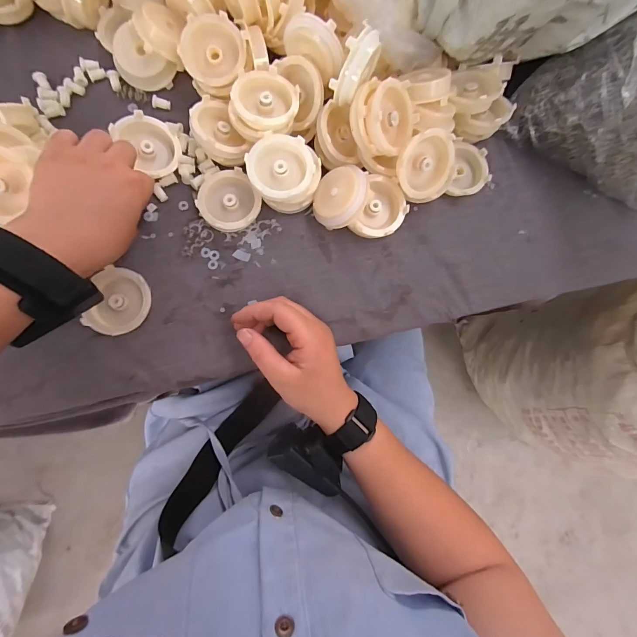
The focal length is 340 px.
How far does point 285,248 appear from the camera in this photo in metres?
0.337

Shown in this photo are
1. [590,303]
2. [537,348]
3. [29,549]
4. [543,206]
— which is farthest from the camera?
[29,549]

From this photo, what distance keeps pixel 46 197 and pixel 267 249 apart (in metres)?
0.170

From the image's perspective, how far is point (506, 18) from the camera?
0.286m

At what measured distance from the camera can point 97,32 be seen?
0.333 meters

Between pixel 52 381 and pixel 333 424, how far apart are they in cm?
24.5

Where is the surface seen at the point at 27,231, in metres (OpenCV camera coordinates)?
(-0.181, -0.054, 0.211)

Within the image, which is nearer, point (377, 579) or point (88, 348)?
point (377, 579)

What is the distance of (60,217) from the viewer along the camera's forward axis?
22.0 cm

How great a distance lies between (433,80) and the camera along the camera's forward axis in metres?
0.308

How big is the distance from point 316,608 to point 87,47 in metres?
0.525

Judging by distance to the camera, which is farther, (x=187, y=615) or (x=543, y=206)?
(x=543, y=206)

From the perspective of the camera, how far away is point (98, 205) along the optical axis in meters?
0.235

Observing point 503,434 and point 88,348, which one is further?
point 503,434

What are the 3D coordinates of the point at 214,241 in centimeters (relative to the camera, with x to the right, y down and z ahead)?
(-10.2, -7.4, 33.0)

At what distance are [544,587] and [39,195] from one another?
1.500m

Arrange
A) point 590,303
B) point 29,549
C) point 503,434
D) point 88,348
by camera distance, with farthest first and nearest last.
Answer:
point 503,434 → point 29,549 → point 590,303 → point 88,348

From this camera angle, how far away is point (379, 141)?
0.292 metres

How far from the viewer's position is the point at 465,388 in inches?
41.45

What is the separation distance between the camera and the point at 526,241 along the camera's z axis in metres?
0.370

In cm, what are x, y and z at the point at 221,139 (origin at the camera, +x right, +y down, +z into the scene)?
(-9.3, -17.2, 32.6)

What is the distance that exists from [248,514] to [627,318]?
0.586 m

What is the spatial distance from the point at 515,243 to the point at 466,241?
0.197 ft
